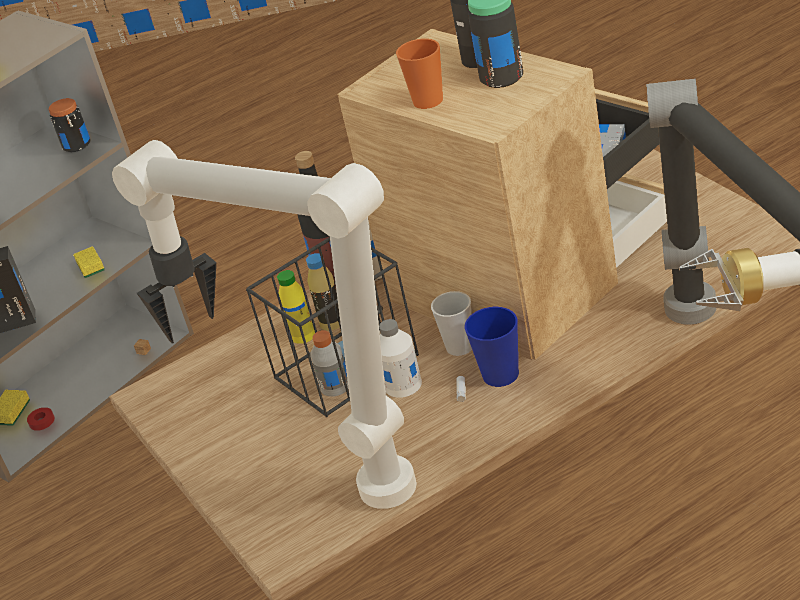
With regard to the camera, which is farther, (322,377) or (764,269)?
(322,377)

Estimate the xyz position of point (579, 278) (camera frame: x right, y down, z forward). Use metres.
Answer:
(0.304, -0.036, 2.467)

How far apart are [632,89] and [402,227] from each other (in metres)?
2.38

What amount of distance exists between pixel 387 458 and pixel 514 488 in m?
1.22

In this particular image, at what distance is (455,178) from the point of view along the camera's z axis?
7.552 feet

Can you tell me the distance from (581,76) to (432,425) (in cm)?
60.7

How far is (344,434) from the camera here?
2.17m

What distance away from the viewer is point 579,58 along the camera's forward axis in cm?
489.6

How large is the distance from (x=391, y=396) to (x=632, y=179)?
625 mm

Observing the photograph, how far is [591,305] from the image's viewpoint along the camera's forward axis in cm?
252.2

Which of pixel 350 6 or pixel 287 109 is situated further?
pixel 350 6

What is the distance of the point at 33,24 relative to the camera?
358.8 cm

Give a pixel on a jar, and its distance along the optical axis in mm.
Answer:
[495, 42], 2260 mm

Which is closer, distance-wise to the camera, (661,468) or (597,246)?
(597,246)

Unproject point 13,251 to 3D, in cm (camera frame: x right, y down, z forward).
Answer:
(-102.9, -12.9, 387.2)

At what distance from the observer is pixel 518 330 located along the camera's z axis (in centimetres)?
242.1

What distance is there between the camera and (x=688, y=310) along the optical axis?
2.42m

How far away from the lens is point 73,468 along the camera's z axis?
3.72 m
